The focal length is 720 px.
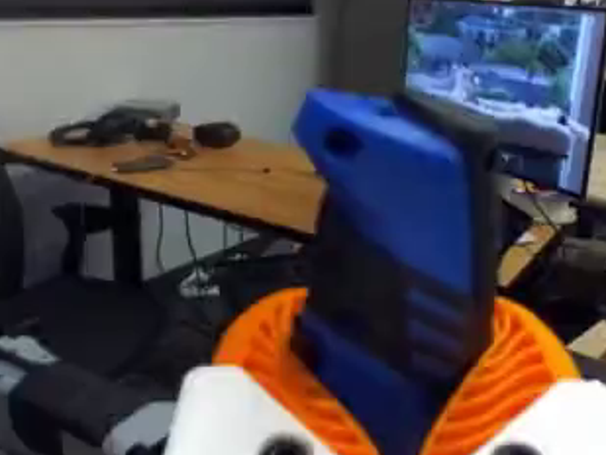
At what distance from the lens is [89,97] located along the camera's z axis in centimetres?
239.8

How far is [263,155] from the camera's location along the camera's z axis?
82.48 inches

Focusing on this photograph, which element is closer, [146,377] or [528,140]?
[528,140]

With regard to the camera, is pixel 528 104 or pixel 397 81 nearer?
pixel 528 104

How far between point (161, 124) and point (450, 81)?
1034mm

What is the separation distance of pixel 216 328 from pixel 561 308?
4.123 ft

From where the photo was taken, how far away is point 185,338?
2488mm

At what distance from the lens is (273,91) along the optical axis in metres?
3.08

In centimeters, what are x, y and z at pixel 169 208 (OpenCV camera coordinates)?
(-50.9, -7.0, 285.1)

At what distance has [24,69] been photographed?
2212mm

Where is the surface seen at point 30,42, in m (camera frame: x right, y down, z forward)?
(-0.790, -0.541, 2.214)

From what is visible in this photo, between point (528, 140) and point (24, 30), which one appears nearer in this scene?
point (528, 140)

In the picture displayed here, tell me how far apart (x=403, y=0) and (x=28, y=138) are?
150.7cm

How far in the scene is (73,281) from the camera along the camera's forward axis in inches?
77.53

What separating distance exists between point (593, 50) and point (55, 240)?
5.864ft

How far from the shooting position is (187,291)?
9.103ft

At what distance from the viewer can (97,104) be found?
2.42 metres
